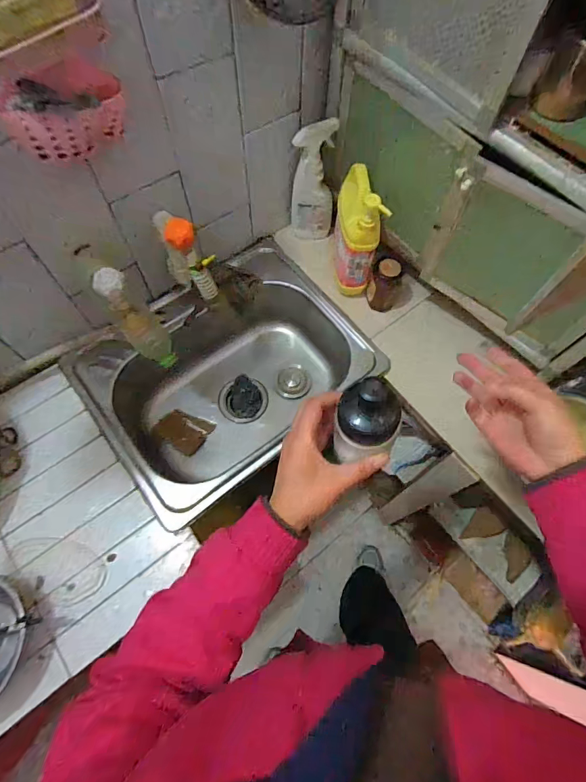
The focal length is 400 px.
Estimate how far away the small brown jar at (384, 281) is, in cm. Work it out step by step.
Edge pixels: (394, 258), (376, 311)
Actual size ≈ 11.3 cm
Size in pixels = √((394 - 376)² + (311 - 258)²) = 56 px
Depth = focal length · actual size / size in pixels = 400 · 11.3 / 56 = 80.7 cm
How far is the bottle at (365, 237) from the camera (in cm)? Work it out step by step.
Edge pixels: (364, 164), (353, 296)
Actual size ≈ 25.9 cm
Size in pixels = √((364 - 353)² + (296 - 164)²) = 132 px
Depth = focal length · actual size / size in pixels = 400 · 25.9 / 132 = 78.5 cm
